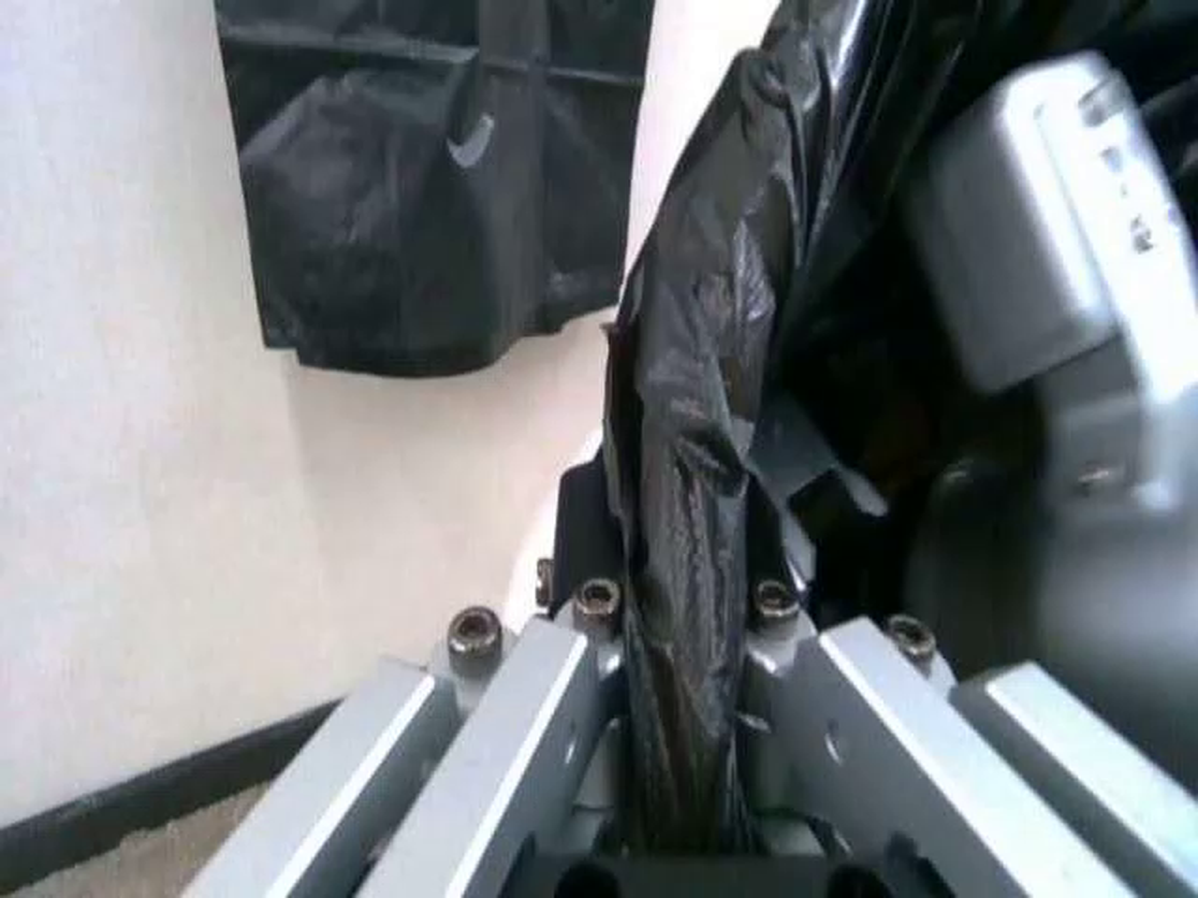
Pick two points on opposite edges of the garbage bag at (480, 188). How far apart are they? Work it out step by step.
Actual size ~ 26.7 cm
Endpoints: (244, 188), (628, 188)
Apparent size = 628 - 244 = 384 px
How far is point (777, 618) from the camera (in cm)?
9.4
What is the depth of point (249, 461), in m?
0.455
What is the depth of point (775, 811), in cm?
9.3
